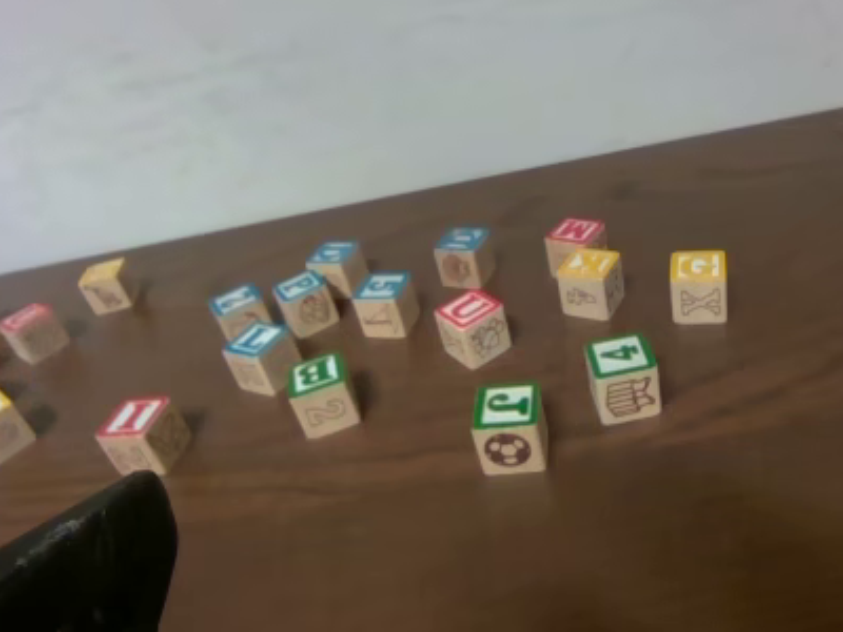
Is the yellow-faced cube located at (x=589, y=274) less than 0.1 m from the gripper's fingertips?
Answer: no
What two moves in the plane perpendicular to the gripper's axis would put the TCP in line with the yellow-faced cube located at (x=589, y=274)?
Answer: right 0.049 m; down 0.094 m
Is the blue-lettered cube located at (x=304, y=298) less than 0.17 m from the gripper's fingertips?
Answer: no
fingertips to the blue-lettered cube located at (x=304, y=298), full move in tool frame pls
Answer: left 0.129 m; down 0.126 m; forward 0.324 m
